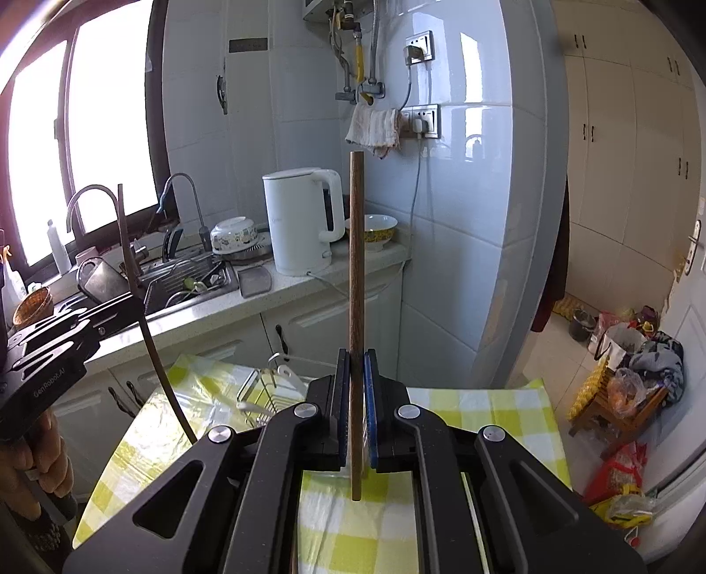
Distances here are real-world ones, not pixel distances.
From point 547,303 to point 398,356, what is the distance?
23.67 inches

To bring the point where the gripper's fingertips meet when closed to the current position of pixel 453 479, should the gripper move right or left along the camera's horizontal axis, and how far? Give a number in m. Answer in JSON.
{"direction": "right", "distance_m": 0.022}

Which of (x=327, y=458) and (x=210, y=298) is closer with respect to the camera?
(x=327, y=458)

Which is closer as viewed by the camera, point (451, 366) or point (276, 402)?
point (276, 402)

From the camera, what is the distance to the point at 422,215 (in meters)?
0.705

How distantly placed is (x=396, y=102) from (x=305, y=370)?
32.46 inches

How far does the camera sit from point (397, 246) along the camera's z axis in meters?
0.789

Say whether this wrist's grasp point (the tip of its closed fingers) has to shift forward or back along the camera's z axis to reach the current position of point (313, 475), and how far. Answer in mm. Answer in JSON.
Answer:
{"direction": "forward", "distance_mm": 207}

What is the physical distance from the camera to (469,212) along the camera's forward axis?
1.867ft

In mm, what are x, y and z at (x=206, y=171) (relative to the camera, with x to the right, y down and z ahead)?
(-553, -451, 836)

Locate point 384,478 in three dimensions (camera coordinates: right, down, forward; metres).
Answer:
(0.044, 0.272, 0.328)

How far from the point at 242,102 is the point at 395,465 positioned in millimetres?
1040

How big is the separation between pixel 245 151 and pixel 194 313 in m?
0.605

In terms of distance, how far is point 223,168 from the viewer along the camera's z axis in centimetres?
84.1

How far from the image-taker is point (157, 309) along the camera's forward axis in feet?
2.109

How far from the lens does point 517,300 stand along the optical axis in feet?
2.277

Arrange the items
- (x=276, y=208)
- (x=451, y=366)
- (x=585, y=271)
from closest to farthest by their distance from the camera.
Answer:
(x=276, y=208) < (x=451, y=366) < (x=585, y=271)

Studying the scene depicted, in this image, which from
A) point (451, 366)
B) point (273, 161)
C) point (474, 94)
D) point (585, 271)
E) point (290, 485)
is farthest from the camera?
point (585, 271)

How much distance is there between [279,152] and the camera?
2.806 feet

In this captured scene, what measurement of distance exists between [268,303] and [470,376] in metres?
0.599

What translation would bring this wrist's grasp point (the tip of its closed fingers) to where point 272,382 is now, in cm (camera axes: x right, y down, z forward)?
(-16.3, 14.0, 36.8)

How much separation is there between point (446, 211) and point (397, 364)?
26.19 inches

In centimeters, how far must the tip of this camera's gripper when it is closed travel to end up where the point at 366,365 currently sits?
2.1

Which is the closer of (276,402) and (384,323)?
(276,402)

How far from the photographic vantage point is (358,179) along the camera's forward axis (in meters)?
0.106

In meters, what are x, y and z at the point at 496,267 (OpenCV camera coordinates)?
(0.319, -0.054, 0.553)

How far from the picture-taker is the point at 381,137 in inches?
23.61
